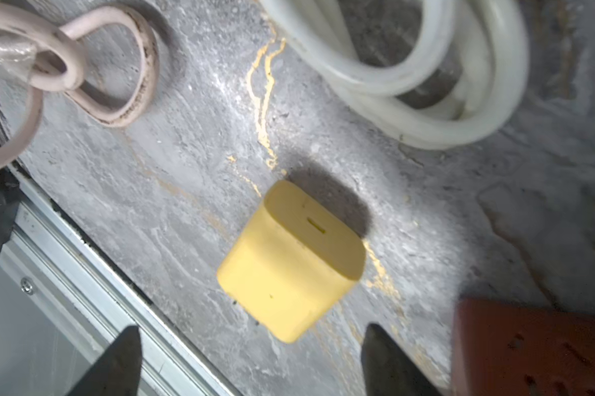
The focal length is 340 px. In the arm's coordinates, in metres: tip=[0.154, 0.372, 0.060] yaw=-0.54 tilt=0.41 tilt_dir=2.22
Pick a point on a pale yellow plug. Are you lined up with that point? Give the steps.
Pale yellow plug: pixel (291, 267)
Spot straight below the gripper: (287, 284)
Offset right in the image ≈ 0.001 m
Offset up in the image ≈ 0.006 m
Image right, in the arm's axes = (cos(yaw), sin(yaw)) = (cos(-0.54), sin(-0.54)) = (0.858, -0.514)
Image up, in the arm's axes = (-sin(yaw), cos(yaw)) = (0.514, 0.858)
Move = offset right · image right + offset up · image up = 0.001 · (0.858, -0.514) + 0.006 · (0.514, 0.858) = (0.004, 0.005) m
New position = tip + move = (0.154, 0.372) + (0.004, 0.005) = (0.158, 0.377) m
Length of the move = √(0.004² + 0.005²) = 0.006 m
Lined up (within 0.02 m)? 0.006 < 0.02, so yes
